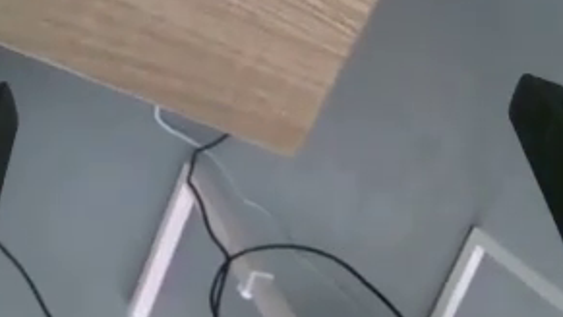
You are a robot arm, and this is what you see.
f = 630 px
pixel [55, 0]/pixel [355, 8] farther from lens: pixel [355, 8]
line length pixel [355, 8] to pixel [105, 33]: 0.132 m
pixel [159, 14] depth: 0.292 m
